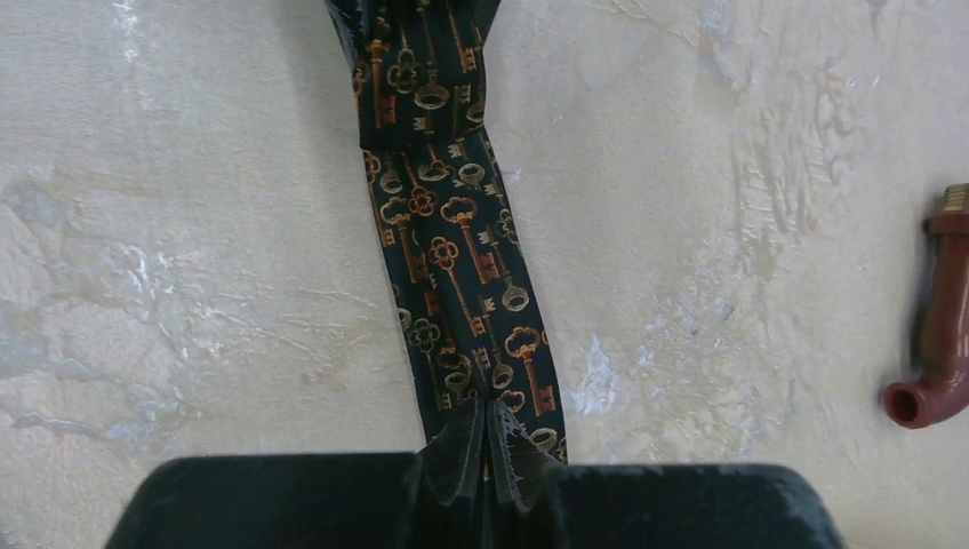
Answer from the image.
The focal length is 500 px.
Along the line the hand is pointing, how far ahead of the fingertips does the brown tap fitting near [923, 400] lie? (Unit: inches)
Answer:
1.5
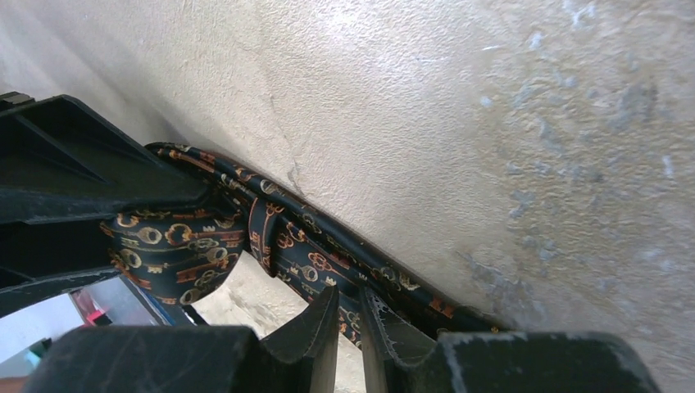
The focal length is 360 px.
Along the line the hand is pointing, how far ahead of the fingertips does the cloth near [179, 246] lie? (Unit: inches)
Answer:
0.7
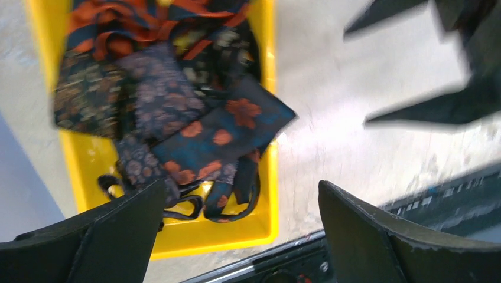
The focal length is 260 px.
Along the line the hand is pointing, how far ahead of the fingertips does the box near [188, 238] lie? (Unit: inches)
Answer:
2.2
